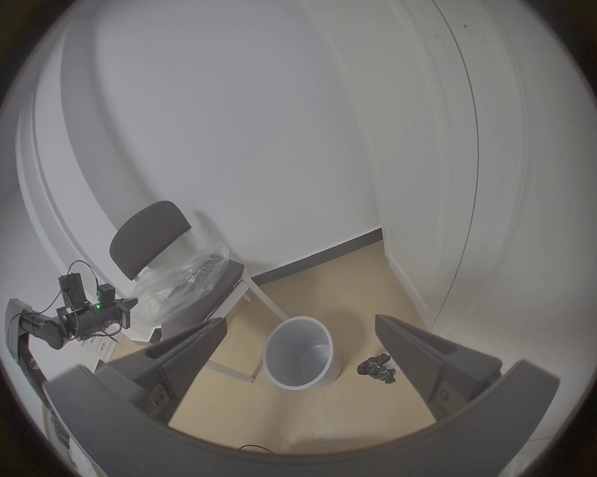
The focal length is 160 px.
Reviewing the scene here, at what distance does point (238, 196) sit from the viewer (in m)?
0.752

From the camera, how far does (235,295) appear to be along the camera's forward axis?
20.52 inches

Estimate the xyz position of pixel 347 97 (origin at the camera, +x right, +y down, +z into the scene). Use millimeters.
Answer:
(210, -601, 525)

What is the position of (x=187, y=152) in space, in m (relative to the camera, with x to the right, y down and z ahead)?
(-0.518, -0.411, 0.607)

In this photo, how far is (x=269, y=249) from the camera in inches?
36.91

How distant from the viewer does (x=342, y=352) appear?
1.832 ft

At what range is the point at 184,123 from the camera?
0.529 m

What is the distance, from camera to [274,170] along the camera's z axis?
69.7 cm

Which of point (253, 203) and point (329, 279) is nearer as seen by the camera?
point (253, 203)

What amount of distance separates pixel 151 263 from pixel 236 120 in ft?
2.598

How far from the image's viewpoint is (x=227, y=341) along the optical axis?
81.1 centimetres

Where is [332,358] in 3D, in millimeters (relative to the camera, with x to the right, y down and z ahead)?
(93, 322, 368)

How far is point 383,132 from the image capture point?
1.031 feet

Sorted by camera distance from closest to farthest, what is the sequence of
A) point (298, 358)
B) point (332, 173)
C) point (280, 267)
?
1. point (298, 358)
2. point (332, 173)
3. point (280, 267)

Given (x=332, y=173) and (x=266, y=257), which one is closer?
(x=332, y=173)

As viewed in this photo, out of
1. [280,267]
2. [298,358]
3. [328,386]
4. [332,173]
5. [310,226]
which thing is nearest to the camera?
[328,386]

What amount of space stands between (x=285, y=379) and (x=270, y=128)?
94.9 cm

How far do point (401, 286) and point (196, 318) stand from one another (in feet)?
2.744

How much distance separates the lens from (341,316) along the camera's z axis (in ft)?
2.253

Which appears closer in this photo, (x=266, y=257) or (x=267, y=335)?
(x=267, y=335)

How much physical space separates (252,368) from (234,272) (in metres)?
0.522

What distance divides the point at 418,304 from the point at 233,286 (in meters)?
0.660

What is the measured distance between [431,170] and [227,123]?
74.4cm
